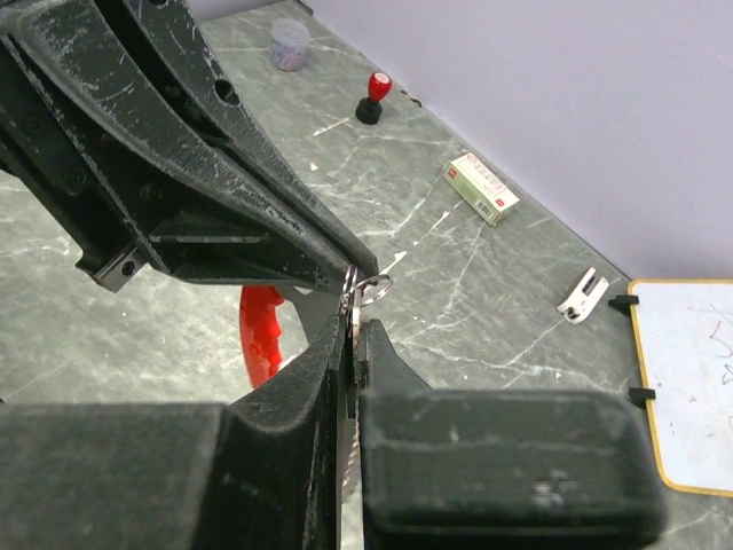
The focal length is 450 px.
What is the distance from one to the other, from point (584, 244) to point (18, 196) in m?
0.784

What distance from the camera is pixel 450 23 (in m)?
0.712

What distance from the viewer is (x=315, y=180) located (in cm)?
62.7

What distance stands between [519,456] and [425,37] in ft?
2.719

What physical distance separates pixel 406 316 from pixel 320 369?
468 millimetres

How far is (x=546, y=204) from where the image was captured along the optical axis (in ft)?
2.576

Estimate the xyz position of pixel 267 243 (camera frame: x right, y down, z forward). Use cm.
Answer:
(-3.9, -1.0, 16.3)

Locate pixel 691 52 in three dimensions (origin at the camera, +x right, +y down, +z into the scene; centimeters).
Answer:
(39.0, -27.1, 54.9)

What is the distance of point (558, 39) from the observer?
0.631m

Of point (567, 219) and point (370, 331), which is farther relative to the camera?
point (567, 219)

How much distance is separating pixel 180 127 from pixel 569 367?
23.43 inches

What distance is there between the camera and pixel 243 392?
450 millimetres

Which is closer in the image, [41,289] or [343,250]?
[343,250]

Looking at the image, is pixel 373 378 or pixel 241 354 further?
pixel 241 354

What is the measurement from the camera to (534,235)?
2.356 ft

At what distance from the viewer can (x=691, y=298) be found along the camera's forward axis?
2.134 ft

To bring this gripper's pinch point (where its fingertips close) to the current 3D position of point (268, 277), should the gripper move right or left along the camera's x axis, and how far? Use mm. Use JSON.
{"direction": "left", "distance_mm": 37}

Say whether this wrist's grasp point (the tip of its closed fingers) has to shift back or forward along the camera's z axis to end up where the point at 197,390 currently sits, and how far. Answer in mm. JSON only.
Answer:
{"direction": "forward", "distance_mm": 289}

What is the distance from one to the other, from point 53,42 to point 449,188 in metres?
0.635

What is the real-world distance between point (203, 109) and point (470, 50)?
0.684 m

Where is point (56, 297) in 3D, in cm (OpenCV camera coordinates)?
(-31.3, 2.5, 43.8)

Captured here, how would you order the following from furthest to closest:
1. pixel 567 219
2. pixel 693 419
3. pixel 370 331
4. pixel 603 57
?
pixel 567 219 → pixel 603 57 → pixel 693 419 → pixel 370 331

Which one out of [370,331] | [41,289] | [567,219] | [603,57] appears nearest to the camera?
[370,331]

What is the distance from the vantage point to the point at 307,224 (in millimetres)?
156

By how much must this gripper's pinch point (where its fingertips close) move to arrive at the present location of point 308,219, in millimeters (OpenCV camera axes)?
(-20, -35, 6)

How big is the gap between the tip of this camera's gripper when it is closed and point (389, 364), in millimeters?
51

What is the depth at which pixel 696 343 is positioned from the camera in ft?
2.011
